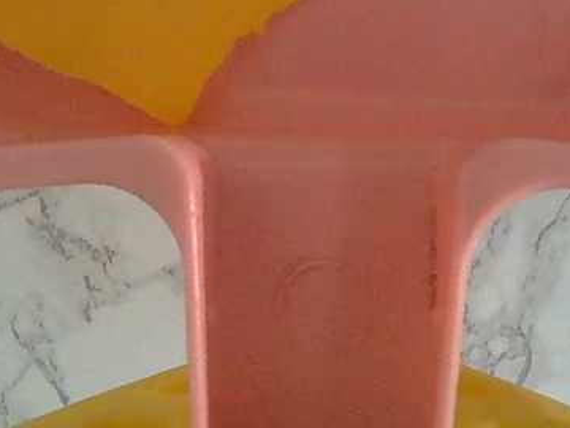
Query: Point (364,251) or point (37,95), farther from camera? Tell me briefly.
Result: In this photo, of point (364,251) and point (37,95), the more distant one is point (37,95).
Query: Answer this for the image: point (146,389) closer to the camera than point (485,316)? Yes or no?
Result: Yes.
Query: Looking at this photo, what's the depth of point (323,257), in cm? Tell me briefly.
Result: Measured from the camera, point (323,257) is 6.2 centimeters away.
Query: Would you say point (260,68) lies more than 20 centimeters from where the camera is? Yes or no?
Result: No.
